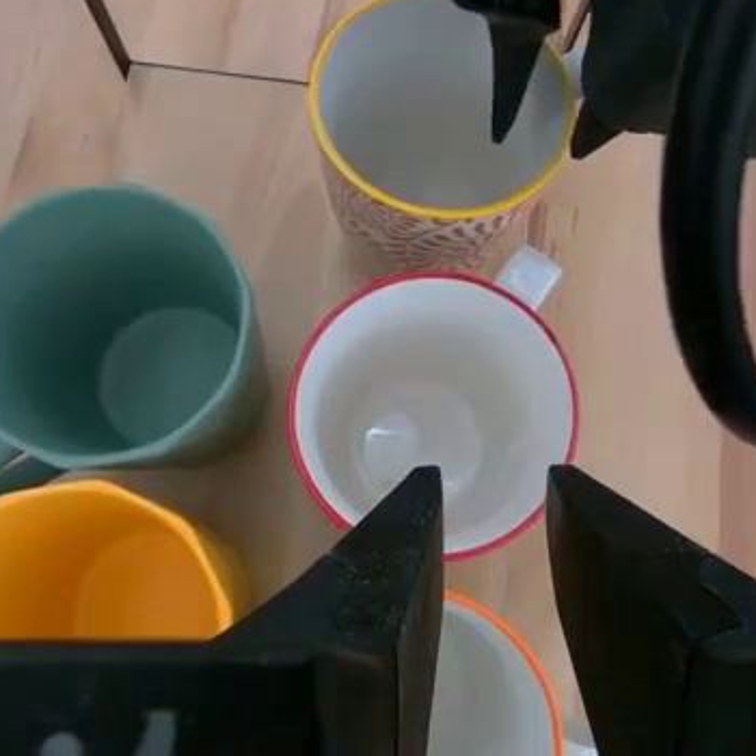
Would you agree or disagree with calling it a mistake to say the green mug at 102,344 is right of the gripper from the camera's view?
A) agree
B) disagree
A
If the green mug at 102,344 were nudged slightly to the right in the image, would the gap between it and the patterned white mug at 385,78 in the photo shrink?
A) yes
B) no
A
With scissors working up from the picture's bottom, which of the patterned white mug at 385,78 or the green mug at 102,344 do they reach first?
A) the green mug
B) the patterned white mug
A
